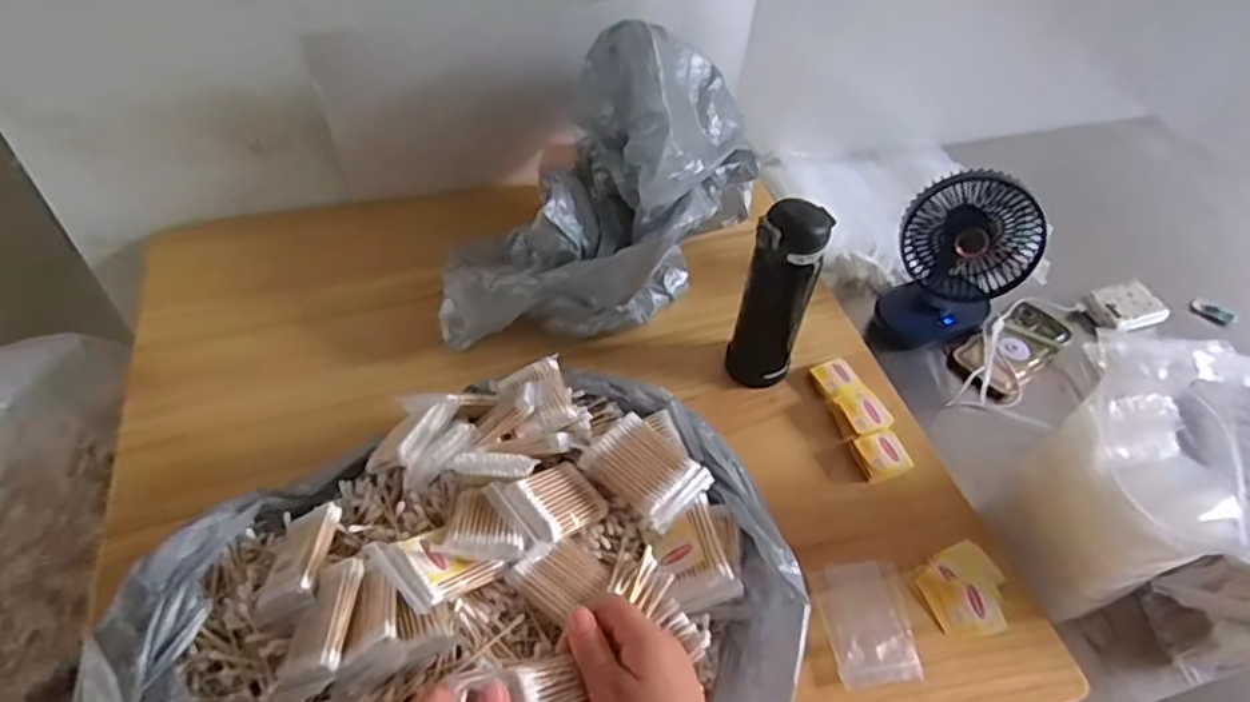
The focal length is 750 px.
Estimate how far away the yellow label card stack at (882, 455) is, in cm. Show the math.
Endpoints: (871, 433), (892, 478)
Real size: about 4.9 cm
Size in the image = sqrt((892 - 871)^2 + (478 - 433)^2) = 50 px
Distance from the camera = focal length * real size / size in the image = 750 * 4.9 / 50 = 73.5 cm
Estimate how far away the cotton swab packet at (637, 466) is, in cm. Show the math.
Endpoints: (603, 433), (686, 508)
Real size: about 8.8 cm
Size in the image = sqrt((686 - 603)^2 + (508 - 433)^2) = 112 px
Distance from the camera = focal length * real size / size in the image = 750 * 8.8 / 112 = 58.9 cm
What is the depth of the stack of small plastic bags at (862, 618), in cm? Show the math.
Endpoints: (851, 563), (882, 684)
Real size: about 10.6 cm
Size in the image = sqrt((882 - 851)^2 + (684 - 563)^2) = 125 px
Distance from the camera = focal length * real size / size in the image = 750 * 10.6 / 125 = 63.6 cm
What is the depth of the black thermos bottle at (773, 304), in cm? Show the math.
Endpoints: (806, 200), (747, 387)
Real size: about 19.4 cm
Size in the image = sqrt((806 - 747)^2 + (387 - 200)^2) = 196 px
Distance from the camera = focal length * real size / size in the image = 750 * 19.4 / 196 = 74.2 cm
